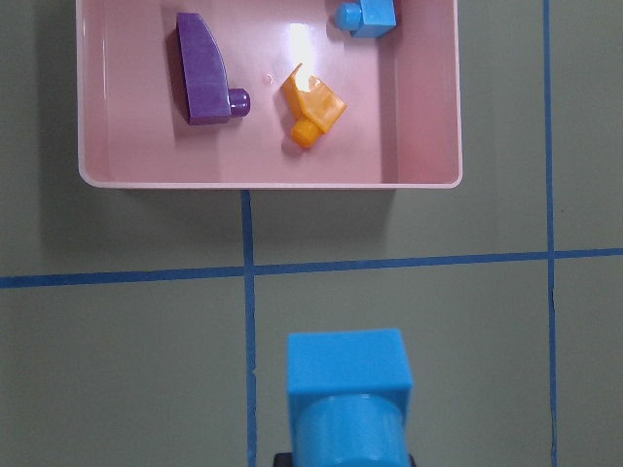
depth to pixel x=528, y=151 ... 576 mm
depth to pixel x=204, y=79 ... 415 mm
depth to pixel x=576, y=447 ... 600 mm
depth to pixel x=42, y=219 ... 401 mm
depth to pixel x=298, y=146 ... 477 mm
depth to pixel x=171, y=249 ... 436 mm
